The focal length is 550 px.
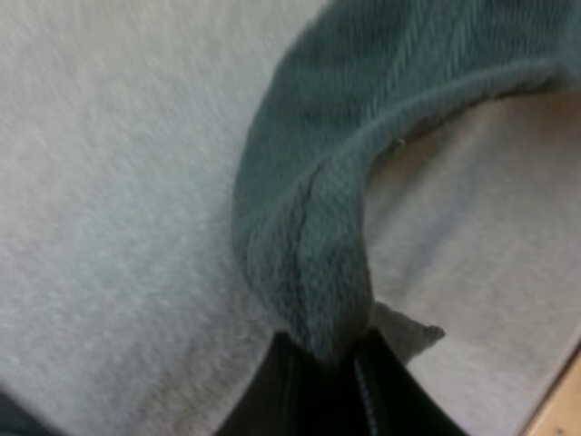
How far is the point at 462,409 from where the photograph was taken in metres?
0.342
